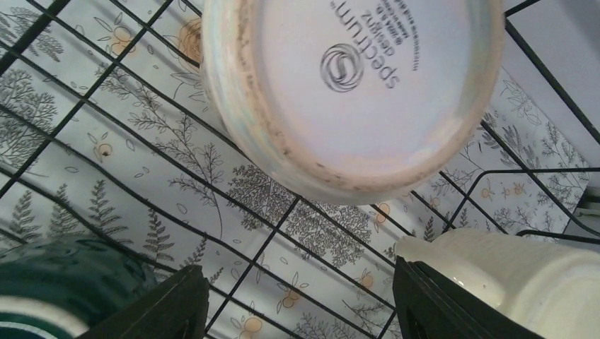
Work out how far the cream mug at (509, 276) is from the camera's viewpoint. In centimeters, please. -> About 16.3 centimeters from the camera.
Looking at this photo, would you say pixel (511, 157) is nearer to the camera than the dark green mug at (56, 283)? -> No
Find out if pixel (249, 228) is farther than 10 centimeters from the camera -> Yes
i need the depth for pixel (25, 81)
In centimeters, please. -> Somewhere near 17.2 centimeters.
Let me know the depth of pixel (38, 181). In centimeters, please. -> Around 17.7 centimeters.
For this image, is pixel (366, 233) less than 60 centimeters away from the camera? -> Yes
